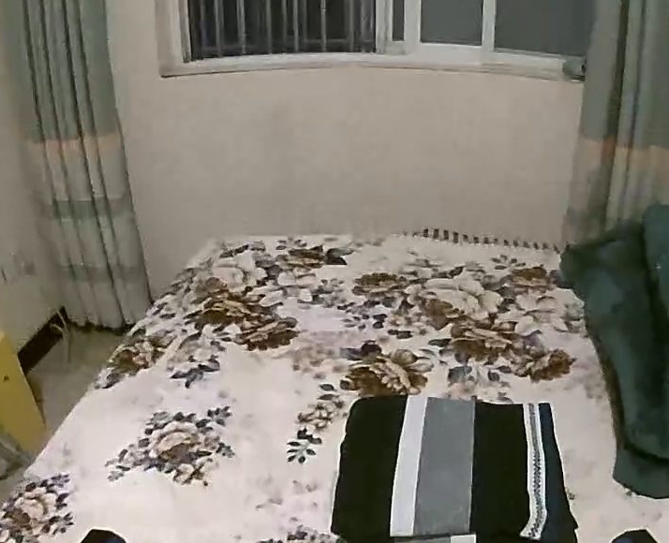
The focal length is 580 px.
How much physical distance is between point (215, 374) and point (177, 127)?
1.179m

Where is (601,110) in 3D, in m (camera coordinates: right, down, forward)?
(0.784, -0.510, 1.539)

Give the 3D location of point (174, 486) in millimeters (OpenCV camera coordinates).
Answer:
(-257, 331, 827)

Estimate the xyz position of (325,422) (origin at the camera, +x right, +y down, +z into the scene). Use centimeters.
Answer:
(-1.6, 25.8, 95.1)

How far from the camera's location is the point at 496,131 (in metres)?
1.668

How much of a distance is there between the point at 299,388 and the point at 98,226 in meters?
1.430

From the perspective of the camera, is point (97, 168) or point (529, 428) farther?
point (97, 168)

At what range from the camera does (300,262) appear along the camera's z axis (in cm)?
153.0

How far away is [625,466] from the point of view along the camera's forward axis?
2.675 ft

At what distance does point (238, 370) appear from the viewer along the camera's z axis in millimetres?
1103

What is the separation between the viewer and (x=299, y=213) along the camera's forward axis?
1.955m

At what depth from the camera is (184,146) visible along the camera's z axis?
6.507 feet

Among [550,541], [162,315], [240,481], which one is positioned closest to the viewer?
[550,541]

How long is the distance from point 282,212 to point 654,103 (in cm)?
128.0

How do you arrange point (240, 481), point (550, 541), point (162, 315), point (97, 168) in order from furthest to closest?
point (97, 168)
point (162, 315)
point (240, 481)
point (550, 541)

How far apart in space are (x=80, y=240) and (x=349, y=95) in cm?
121.7

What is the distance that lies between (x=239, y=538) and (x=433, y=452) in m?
0.306

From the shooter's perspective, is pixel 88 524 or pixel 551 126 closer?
pixel 88 524

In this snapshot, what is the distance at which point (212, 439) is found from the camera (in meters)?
0.927

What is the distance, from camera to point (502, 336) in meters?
1.176

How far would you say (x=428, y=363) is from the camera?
1.096m

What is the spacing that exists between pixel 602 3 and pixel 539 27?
0.239 meters
